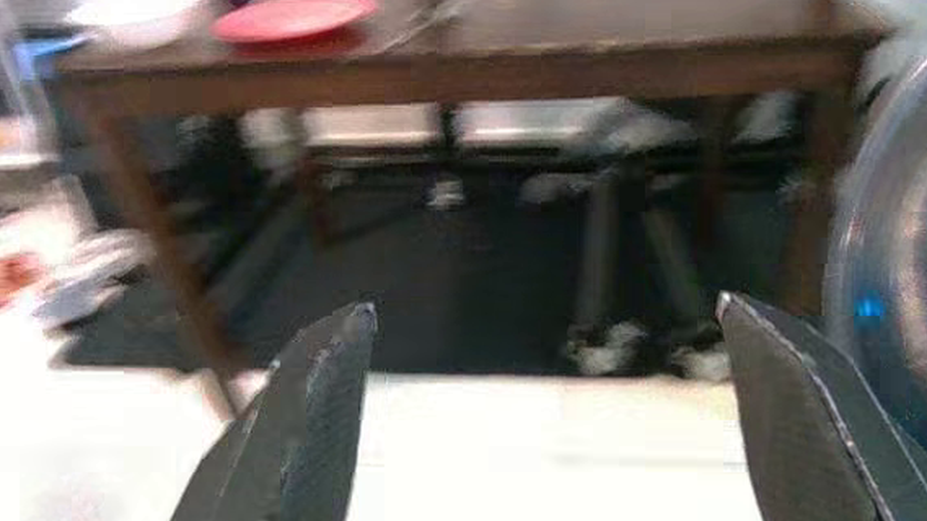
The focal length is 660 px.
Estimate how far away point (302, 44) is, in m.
0.831
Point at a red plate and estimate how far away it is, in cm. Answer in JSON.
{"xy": [298, 17], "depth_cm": 86.0}
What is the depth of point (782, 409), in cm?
8.7
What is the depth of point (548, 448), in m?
1.039
